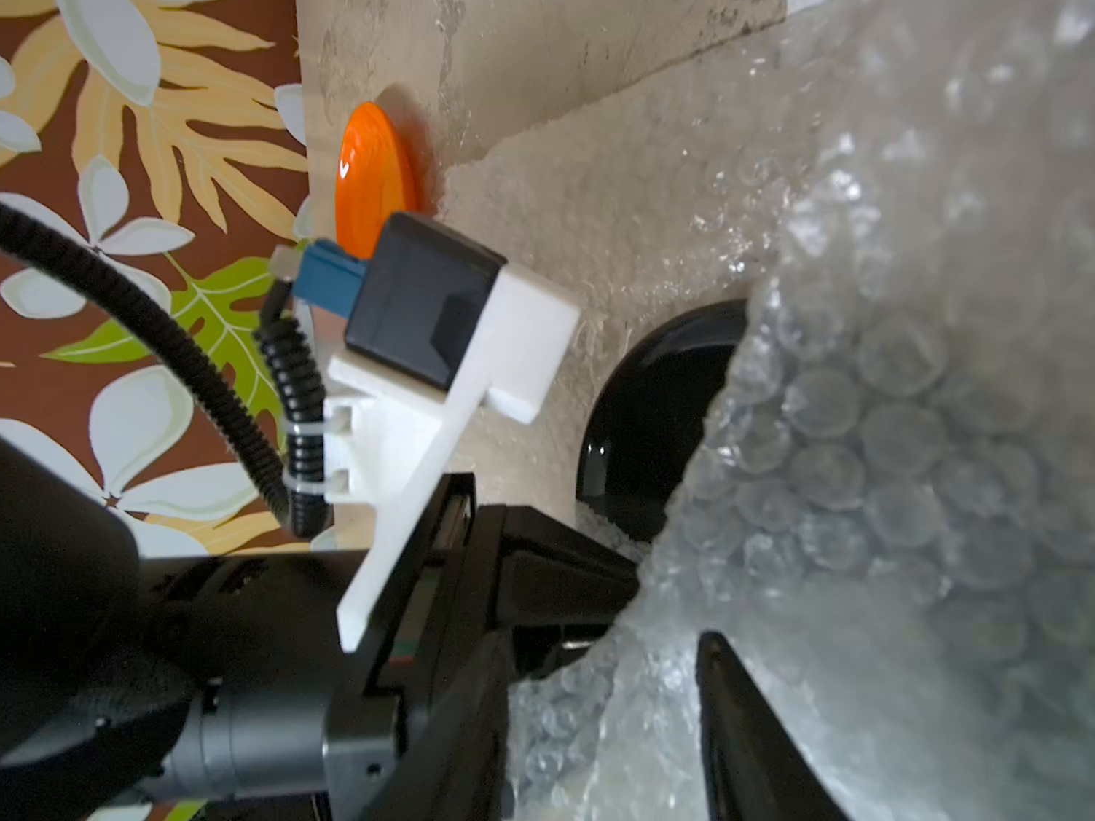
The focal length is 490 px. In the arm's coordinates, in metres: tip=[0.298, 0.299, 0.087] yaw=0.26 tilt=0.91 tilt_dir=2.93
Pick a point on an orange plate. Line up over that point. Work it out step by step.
Orange plate: pixel (374, 173)
Where the gripper would land: (796, 549)
Gap right in the image ≈ -0.299 m
Gap up in the image ≈ 0.162 m
Image right, in the arm's axes = (cos(yaw), sin(yaw)) = (cos(0.26), sin(0.26)) = (0.966, 0.257)
Image up, in the arm's axes = (-sin(yaw), cos(yaw)) = (-0.257, 0.966)
Move = gap right × image right + gap up × image up = -0.299 × (0.966, 0.257) + 0.162 × (-0.257, 0.966) = (-0.330, 0.080) m
Goal = tip + move = (0.298, 0.299) + (-0.330, 0.080) = (-0.032, 0.379) m
Length of the move = √((-0.330)² + 0.080²) = 0.340 m
Lined up before moving (within 0.02 m)? 0.340 ≥ 0.02, so no
